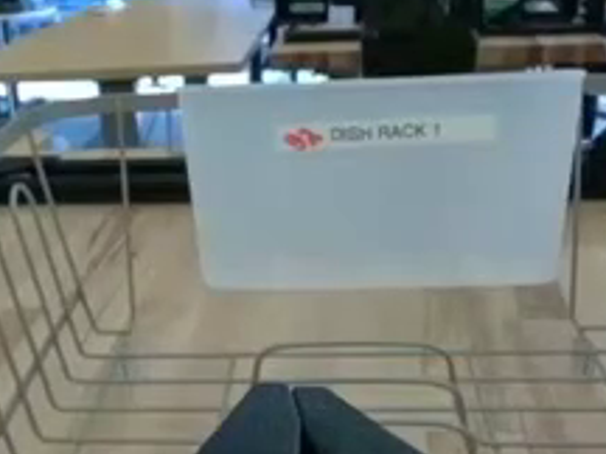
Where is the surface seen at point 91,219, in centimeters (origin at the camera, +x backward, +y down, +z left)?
(-59.1, -0.5, 14.1)

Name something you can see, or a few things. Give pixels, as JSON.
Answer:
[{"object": "label", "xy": [382, 133]}]

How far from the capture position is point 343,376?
407 millimetres

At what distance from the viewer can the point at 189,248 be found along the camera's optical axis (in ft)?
1.774

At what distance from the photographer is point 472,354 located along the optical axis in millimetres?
422

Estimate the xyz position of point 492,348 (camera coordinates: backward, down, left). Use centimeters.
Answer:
(-42.6, 5.7, -8.6)

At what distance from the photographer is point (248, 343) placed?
0.437m

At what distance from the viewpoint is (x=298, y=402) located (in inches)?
3.88

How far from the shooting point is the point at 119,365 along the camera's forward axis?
1.377 feet

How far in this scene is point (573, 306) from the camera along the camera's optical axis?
1.505 feet

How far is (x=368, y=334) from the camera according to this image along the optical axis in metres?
0.440
